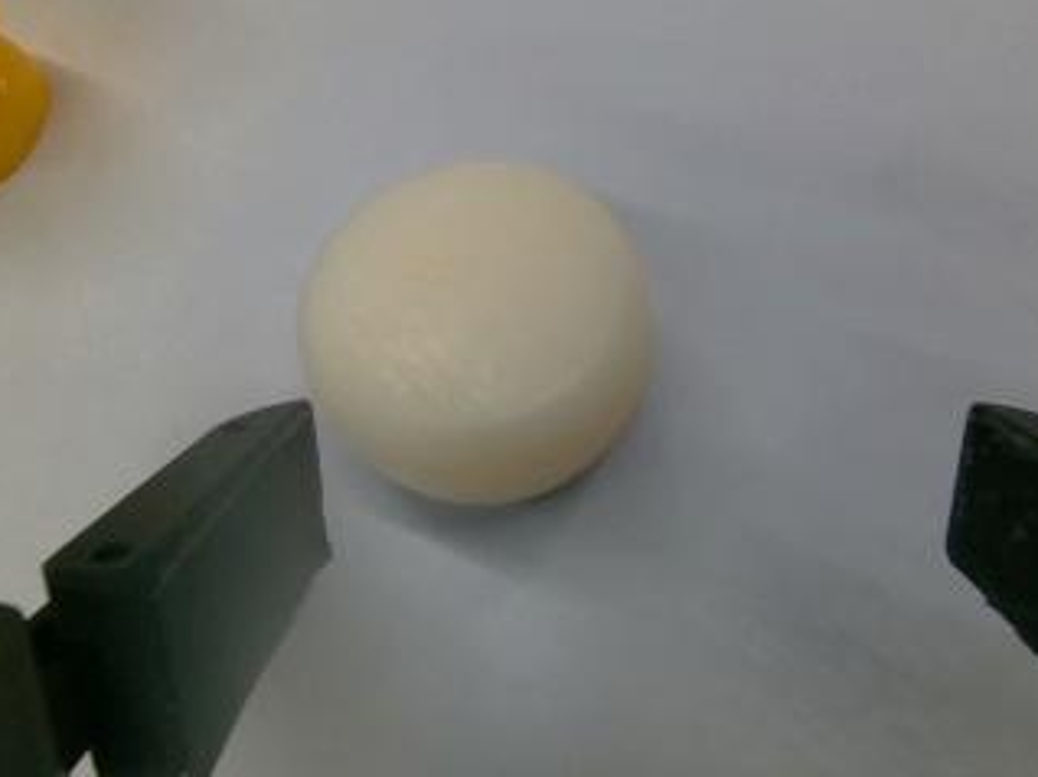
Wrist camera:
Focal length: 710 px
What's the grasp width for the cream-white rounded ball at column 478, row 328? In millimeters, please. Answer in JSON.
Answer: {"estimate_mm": 64}
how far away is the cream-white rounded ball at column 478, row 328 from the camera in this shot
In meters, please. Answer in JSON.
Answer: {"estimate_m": 0.126}
